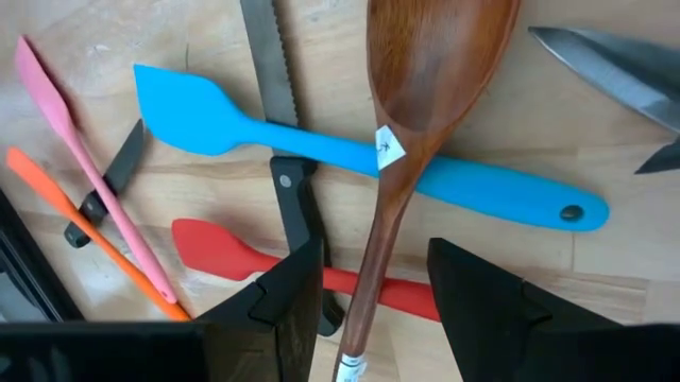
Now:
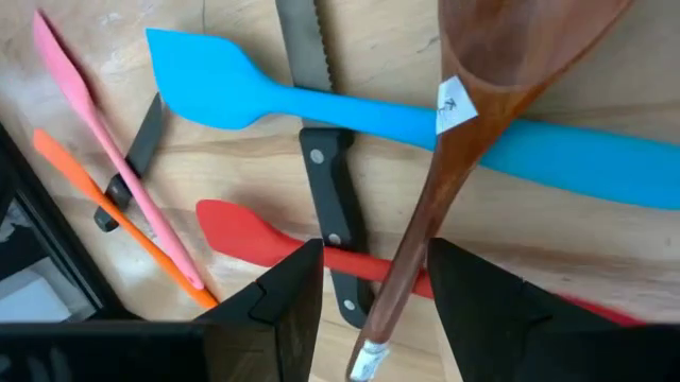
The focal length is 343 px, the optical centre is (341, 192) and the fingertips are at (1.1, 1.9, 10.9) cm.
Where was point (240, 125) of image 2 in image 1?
[217, 152]
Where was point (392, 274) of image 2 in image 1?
[359, 284]
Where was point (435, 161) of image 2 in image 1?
[380, 189]
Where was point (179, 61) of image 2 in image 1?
[163, 94]
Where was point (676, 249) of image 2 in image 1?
[565, 260]
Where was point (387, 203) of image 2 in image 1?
[346, 222]
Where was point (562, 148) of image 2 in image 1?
[474, 180]
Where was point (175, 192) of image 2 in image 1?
[152, 210]
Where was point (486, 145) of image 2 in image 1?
[414, 178]
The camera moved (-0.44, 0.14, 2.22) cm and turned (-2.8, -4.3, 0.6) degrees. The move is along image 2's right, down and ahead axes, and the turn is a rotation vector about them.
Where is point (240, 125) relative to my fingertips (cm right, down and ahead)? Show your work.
Same point in image 1: (217, 152)
Lens distortion: small
Corrected for the turn = (217, 152) rotated by (2.8, 4.3, -0.6) degrees = (244, 137)
Shift in y = 137 − 125 = 12 px
Pixels from centre = 137 − 192 = -55 px
Depth = (focal length × move down − pixels from centre × move ahead) ÷ shift = (343 × 0.14 − (-55) × 2.22) ÷ 12 = (48.02 − (-122.1)) ÷ 12 = 170.12 ÷ 12 = 14.2 cm
Right of the camera = (x − centre x) × depth ÷ focal length = (240 − 341) × 14.2 ÷ 343 = -4.2 cm
Down from the camera = (y − centre y) × depth ÷ focal length = (125 − 192) × 14.2 ÷ 343 = -2.8 cm
Offset = (right, down, depth) − fingertips = (-4.2, -2.8, 14.2) − (1.1, 1.9, 10.9) = (-5.3, -4.7, 3.3) cm
If I closed now, would that point be between the fingertips? no
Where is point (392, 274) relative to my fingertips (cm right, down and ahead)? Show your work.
Same point in image 1: (359, 284)
Lens distortion: small
Corrected for the turn = (359, 284) rotated by (2.8, 4.3, -0.6) degrees = (385, 266)
Shift in y = 266 − 274 = -8 px, too small to triangulate
Depth ≈ 12.2 cm
Right of the camera = (x − centre x) × depth ÷ focal length = (392 − 341) × 12.2 ÷ 343 = 1.8 cm
Down from the camera = (y − centre y) × depth ÷ focal length = (274 − 192) × 12.2 ÷ 343 = 2.9 cm
Offset = (right, down, depth) − fingertips = (1.8, 2.9, 12.2) − (1.1, 1.9, 10.9) = (0.7, 1.0, 1.3) cm
If I closed now, would that point be between the fingertips? maybe
